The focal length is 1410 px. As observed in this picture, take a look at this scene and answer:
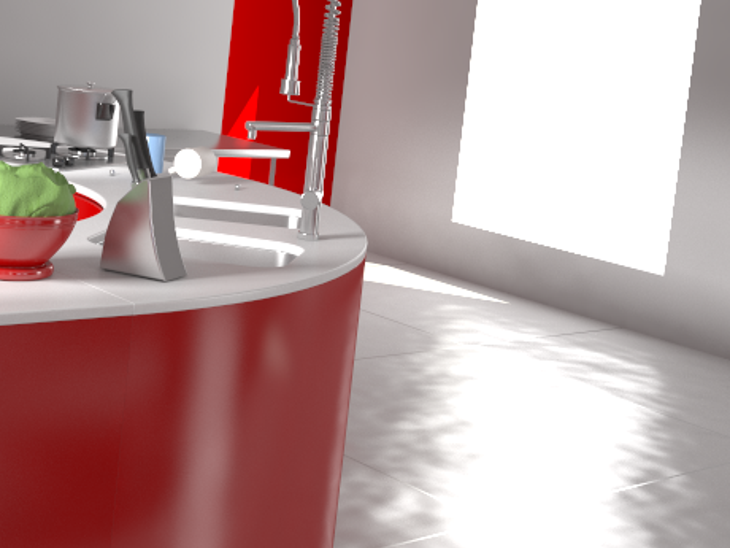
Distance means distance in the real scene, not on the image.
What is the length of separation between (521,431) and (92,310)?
9.59 ft

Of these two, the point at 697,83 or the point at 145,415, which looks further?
the point at 697,83

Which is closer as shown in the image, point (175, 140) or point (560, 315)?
point (175, 140)

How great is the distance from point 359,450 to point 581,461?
2.46 ft

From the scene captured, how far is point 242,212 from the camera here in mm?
3561

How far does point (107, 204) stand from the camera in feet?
10.8

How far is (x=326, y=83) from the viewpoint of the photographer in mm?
3066

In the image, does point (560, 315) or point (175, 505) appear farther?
point (560, 315)

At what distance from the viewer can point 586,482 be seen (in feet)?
14.8

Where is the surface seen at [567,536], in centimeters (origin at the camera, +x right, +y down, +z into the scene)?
(57, 73, 404)

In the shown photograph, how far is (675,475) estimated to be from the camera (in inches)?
185

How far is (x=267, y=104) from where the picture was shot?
7938mm

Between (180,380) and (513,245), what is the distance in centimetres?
508

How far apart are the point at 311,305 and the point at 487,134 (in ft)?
16.9

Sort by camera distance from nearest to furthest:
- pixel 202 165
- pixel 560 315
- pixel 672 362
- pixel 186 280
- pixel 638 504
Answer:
pixel 186 280, pixel 202 165, pixel 638 504, pixel 672 362, pixel 560 315

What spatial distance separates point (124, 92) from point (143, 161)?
13cm

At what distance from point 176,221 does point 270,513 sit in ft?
2.48

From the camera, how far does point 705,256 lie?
21.4 feet

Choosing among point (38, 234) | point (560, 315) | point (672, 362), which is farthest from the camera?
point (560, 315)

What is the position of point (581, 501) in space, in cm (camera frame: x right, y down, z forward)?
(65, 68, 434)

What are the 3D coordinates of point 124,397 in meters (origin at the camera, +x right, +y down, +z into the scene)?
(-0.40, 0.20, 2.36)

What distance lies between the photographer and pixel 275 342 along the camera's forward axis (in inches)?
104

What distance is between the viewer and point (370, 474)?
14.3 feet
